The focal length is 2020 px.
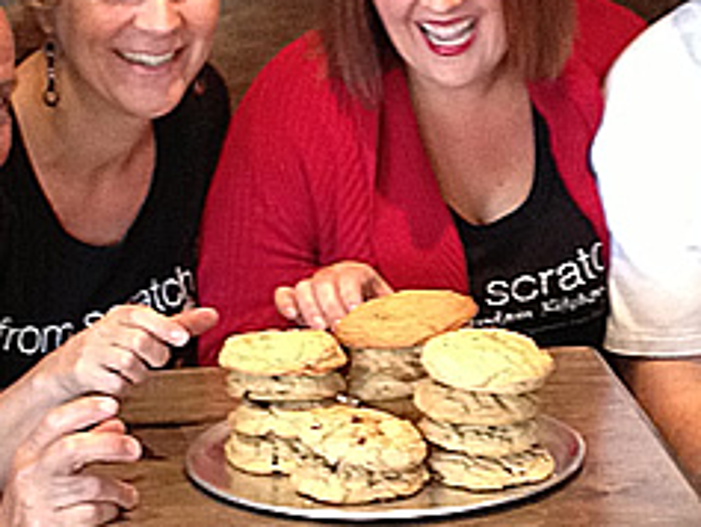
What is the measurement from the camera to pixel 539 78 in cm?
282

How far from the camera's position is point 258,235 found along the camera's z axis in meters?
2.73

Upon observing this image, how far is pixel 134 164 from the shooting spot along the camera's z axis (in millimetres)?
2742

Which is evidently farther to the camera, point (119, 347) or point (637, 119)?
point (637, 119)

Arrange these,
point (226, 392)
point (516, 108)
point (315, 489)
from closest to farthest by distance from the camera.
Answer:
point (315, 489)
point (226, 392)
point (516, 108)

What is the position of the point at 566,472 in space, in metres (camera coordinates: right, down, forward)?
(0.22, 0.21, 2.04)

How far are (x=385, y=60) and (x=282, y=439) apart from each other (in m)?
0.93

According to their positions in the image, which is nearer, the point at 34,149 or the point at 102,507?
the point at 102,507

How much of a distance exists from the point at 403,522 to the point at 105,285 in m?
0.86

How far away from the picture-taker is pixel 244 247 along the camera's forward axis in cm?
274

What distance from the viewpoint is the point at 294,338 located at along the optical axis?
2.14 m

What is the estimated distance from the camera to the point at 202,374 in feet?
8.18

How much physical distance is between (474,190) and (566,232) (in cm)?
14

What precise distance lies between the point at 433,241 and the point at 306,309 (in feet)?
1.17

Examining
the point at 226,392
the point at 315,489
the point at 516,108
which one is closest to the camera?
the point at 315,489

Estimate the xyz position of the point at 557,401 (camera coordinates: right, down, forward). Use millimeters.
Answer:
(239, 159, 2320)

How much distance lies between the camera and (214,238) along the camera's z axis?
2772mm

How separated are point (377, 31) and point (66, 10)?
46 centimetres

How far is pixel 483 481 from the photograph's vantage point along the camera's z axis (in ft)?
6.57

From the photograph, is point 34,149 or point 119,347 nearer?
point 119,347

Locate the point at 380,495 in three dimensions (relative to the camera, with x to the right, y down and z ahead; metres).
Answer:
(0.03, 0.23, 1.97)

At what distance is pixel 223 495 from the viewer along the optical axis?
6.58 feet

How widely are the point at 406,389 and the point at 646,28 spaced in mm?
973
